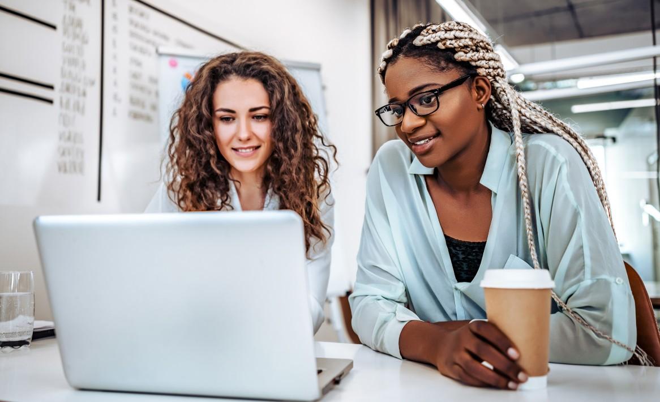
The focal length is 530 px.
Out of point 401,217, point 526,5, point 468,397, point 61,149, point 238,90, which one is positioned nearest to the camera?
point 468,397

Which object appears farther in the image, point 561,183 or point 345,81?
point 345,81

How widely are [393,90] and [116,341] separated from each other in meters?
0.77

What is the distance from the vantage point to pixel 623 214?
453 cm

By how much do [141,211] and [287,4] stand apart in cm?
175

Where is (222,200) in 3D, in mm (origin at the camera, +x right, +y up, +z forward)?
(-326, 1, 1614)

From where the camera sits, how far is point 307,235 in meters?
1.48

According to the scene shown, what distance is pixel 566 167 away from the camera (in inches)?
41.3

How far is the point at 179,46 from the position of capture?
8.25 ft

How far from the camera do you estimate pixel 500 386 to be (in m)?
0.69

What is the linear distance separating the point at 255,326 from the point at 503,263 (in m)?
0.70

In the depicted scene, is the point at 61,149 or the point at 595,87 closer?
the point at 61,149

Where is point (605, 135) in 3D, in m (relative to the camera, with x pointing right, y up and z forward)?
(2.50, 0.59, 4.82)

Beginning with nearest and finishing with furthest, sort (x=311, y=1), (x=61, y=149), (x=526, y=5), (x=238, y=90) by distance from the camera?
(x=238, y=90), (x=61, y=149), (x=311, y=1), (x=526, y=5)

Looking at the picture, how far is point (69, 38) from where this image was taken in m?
2.00

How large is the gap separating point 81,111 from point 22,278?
1027mm

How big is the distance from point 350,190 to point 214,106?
2.24 meters

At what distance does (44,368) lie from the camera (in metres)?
0.90

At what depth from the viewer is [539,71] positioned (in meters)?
3.58

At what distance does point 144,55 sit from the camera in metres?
2.32

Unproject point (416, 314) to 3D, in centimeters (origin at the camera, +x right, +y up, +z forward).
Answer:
(20, -26, 123)

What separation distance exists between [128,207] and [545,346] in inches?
74.7
